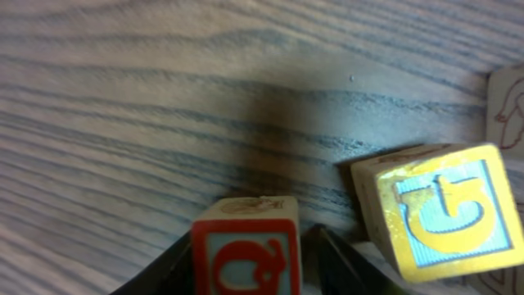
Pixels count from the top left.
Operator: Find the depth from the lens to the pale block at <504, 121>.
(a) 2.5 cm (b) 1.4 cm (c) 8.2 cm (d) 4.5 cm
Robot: c
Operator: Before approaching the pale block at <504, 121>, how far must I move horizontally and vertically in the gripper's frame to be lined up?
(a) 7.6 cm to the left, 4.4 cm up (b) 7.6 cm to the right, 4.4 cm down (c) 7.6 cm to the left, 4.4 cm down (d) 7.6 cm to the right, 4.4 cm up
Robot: d
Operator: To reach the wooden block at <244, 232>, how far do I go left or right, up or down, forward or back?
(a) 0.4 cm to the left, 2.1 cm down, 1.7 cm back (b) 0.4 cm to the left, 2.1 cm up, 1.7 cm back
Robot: b
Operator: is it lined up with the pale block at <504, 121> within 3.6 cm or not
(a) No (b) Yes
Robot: a
